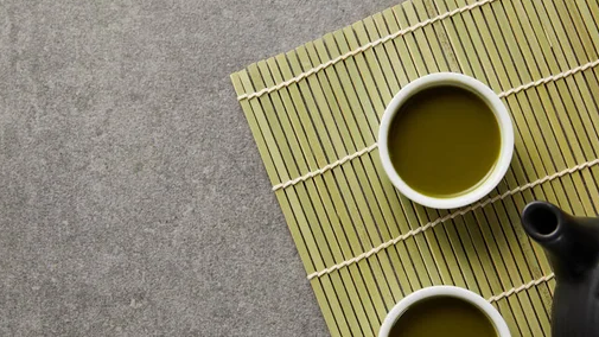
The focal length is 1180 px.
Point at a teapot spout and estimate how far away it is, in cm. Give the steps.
Location: (565, 237)
Opposite edges: (523, 210), (598, 259)
Apparent span = sqrt((598 - 523)^2 + (259 - 210)^2) = 90 px
Real span: about 3.8 cm
Depth = focal length * real span / apparent span = 1180 * 3.8 / 90 = 49.8 cm
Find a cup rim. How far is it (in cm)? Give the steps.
Location: (499, 120)
Opposite edges: (432, 74), (467, 204)
Apparent span = sqrt((467 - 432)^2 + (204 - 74)^2) = 135 px
Real span: about 7.1 cm
Depth = focal length * real span / apparent span = 1180 * 7.1 / 135 = 62.1 cm
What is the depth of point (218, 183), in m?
0.682
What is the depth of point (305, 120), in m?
0.650
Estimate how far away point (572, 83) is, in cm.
64.2
